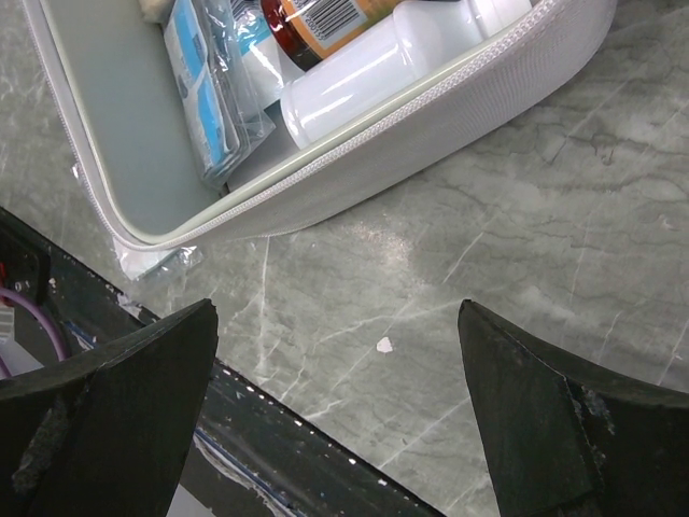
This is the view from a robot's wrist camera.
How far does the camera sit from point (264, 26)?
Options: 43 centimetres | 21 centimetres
21 centimetres
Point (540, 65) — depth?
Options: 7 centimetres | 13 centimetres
13 centimetres
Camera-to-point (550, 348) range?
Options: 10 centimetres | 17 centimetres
10 centimetres
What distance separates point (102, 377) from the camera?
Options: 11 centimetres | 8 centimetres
8 centimetres
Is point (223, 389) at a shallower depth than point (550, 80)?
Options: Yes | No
No
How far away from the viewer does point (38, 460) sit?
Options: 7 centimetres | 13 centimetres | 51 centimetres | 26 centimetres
7 centimetres
